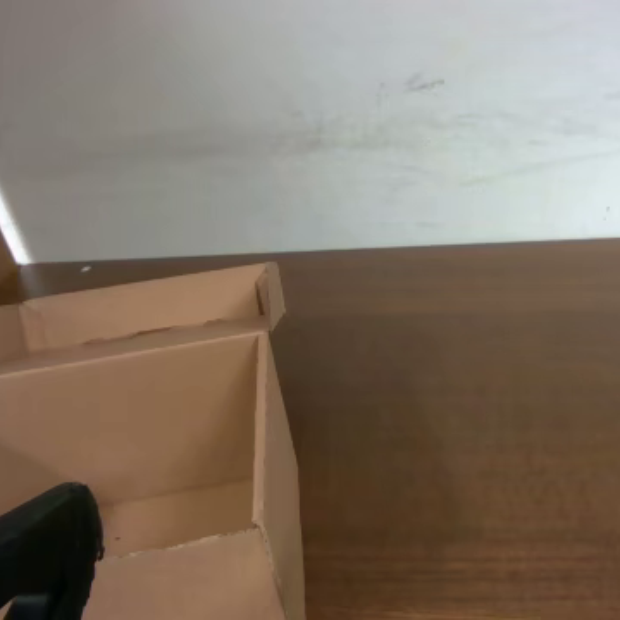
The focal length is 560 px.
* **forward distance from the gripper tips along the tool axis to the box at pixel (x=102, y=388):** 0.179 meters
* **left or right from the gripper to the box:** left
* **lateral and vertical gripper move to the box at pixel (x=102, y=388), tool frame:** 0.147 meters left, 0.096 meters down
